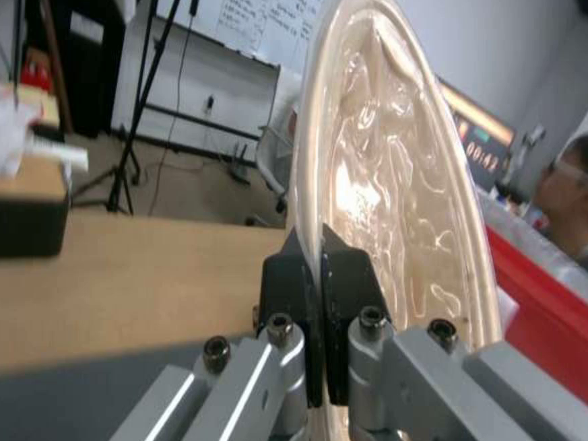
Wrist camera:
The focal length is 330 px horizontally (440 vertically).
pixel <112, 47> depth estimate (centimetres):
214
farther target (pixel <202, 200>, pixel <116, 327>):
pixel <202, 200>
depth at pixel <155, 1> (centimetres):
199
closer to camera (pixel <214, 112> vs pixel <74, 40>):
pixel <74, 40>
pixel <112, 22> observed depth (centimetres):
209
